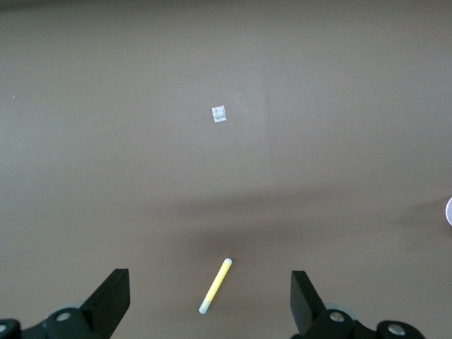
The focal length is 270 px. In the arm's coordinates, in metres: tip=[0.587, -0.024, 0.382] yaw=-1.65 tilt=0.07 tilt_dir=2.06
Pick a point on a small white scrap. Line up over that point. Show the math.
Small white scrap: at (219, 113)
Where the gripper would land: (234, 179)
Error right in the picture ≈ -0.028 m
Error up in the picture ≈ 0.130 m
Picture right, in the arm's axes = (cos(yaw), sin(yaw)) = (cos(-1.65), sin(-1.65)) = (-0.079, -0.997)
Picture up, in the arm's axes = (-sin(yaw), cos(yaw)) = (0.997, -0.079)
Move = error right × picture right + error up × picture up = -0.028 × (-0.079, -0.997) + 0.130 × (0.997, -0.079) = (0.132, 0.018) m
New position = tip + move = (0.587, -0.024) + (0.132, 0.018) = (0.719, -0.006) m
Distance to move = √(0.132² + 0.018²) = 0.133 m
Lined up before moving (within 0.02 m)? 0.133 ≥ 0.02, so no
